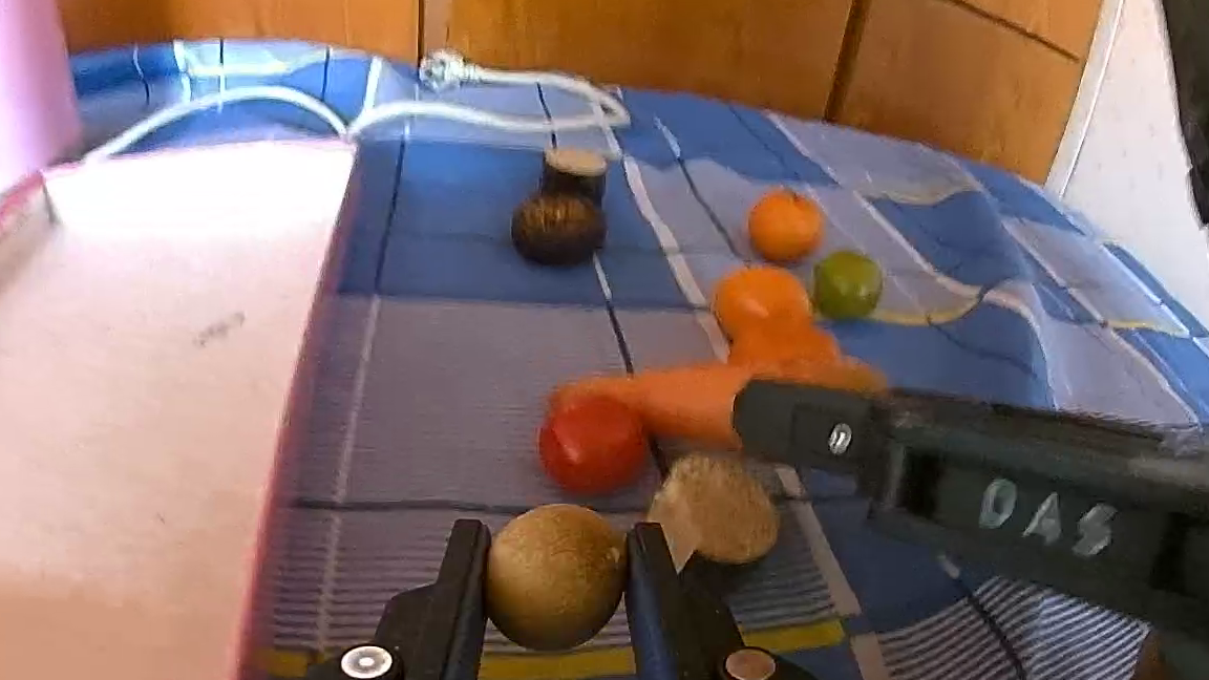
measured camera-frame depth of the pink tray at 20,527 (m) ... 0.13
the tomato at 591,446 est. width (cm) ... 3
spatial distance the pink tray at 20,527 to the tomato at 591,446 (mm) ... 170
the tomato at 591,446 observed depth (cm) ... 17
